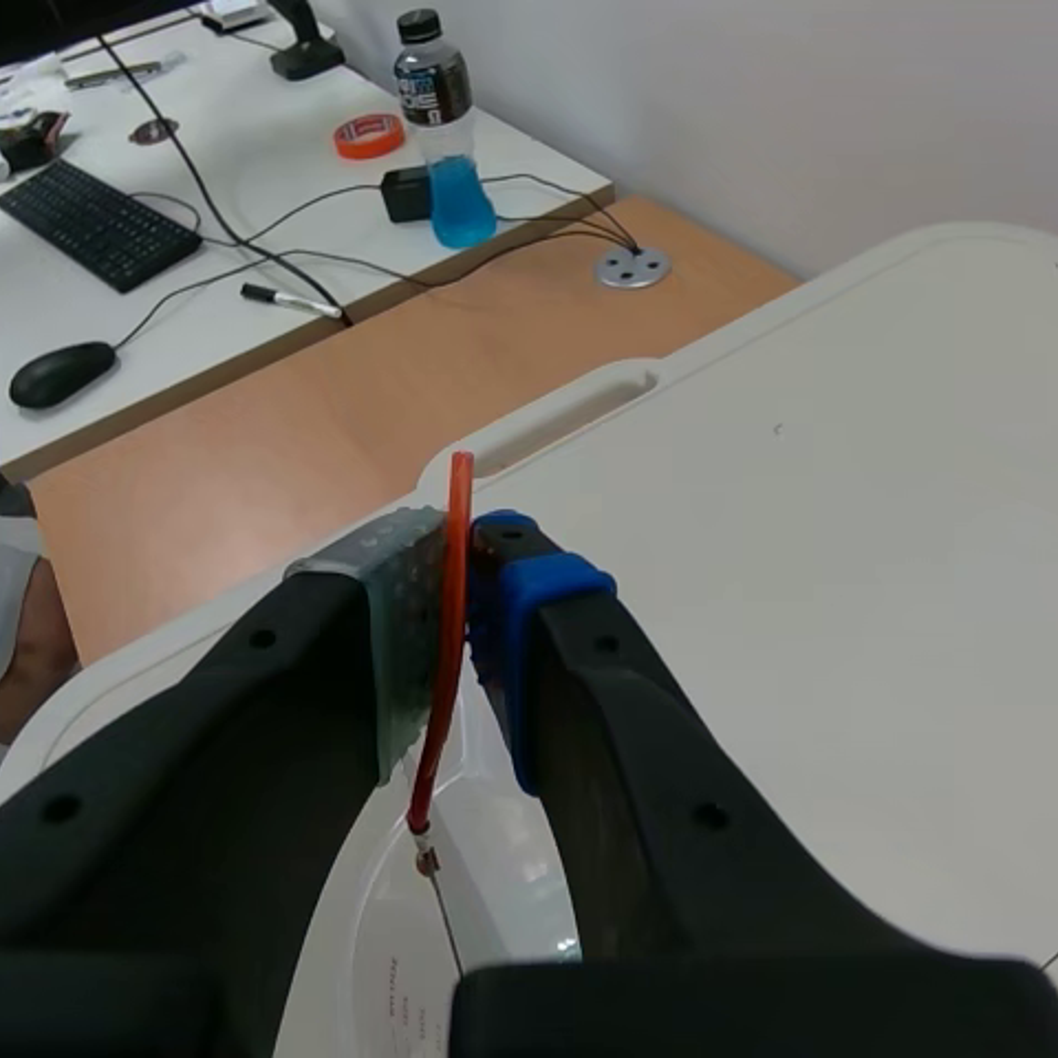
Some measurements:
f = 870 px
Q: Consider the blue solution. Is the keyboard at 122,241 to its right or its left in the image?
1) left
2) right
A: 1) left
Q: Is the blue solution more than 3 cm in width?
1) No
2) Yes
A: 2) Yes
